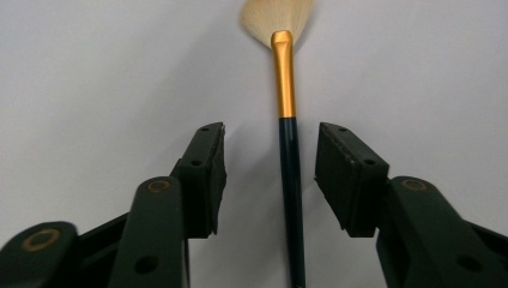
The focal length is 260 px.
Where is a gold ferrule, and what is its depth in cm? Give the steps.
Position in the image: (280, 37)
Opposite edges: (281, 31), (285, 116)
Size in the image = sqrt((285 - 281)**2 + (116 - 31)**2) = 85 px
Actual size ~ 3.5 cm
Distance = focal length * actual size / size in the image = 260 * 3.5 / 85 = 10.7 cm
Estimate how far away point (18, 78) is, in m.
0.110
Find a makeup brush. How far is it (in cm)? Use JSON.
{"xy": [272, 18], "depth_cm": 10.8}
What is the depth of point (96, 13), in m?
0.110
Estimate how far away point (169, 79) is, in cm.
11.0
